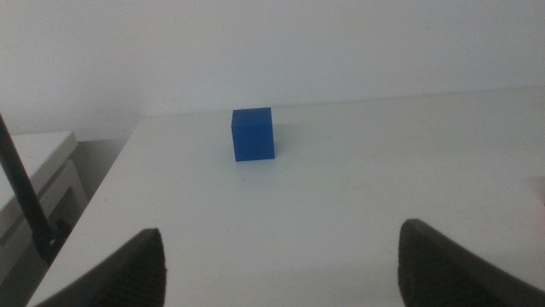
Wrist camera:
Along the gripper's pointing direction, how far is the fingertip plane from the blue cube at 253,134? 34.9 cm
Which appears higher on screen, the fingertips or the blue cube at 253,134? the blue cube at 253,134
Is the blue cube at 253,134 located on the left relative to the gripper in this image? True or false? true
